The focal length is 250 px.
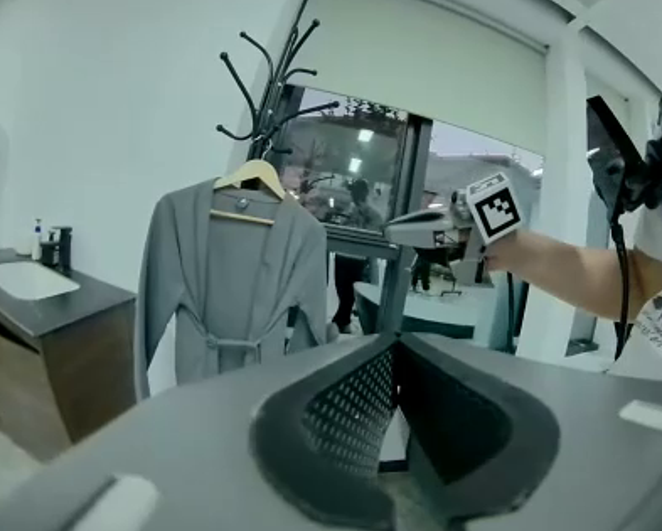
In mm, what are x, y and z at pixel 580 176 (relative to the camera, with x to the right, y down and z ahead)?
(1290, -421, 866)

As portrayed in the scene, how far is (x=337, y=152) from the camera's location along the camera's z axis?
1125mm

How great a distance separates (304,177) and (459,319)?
127.0cm

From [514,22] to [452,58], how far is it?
53.8 centimetres

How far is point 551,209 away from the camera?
98.9 centimetres

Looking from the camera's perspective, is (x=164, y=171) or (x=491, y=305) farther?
(x=491, y=305)

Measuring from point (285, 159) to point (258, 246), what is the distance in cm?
64.5

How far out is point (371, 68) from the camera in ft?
3.046

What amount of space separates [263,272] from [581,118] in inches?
67.91

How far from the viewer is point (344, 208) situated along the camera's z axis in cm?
116.3

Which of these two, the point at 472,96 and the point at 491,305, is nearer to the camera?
the point at 472,96

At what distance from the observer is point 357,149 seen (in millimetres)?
1115

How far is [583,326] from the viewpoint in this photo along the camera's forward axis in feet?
4.337

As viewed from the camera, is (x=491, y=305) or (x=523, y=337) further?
(x=491, y=305)

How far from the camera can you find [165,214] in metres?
0.559

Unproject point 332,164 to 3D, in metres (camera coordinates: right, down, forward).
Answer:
(-0.005, -0.467, 1.135)

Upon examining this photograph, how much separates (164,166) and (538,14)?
204.0 centimetres

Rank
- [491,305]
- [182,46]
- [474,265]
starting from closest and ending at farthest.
[474,265], [182,46], [491,305]

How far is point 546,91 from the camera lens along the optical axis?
900 mm

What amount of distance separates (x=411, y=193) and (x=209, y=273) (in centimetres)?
86.9

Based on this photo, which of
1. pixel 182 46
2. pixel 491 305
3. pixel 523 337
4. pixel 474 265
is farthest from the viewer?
pixel 491 305

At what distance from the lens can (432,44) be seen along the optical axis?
0.881 meters

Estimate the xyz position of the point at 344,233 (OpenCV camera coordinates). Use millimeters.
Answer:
(57, -140, 1125)
